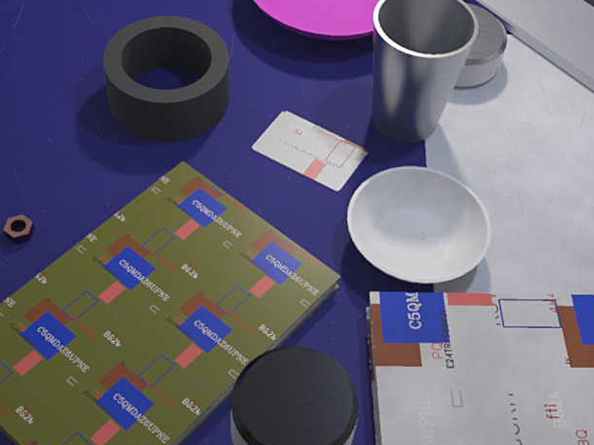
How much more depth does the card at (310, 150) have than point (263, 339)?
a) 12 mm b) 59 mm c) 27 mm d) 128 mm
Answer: d
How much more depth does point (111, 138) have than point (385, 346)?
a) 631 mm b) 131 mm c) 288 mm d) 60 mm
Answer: b
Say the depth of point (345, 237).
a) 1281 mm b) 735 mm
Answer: b
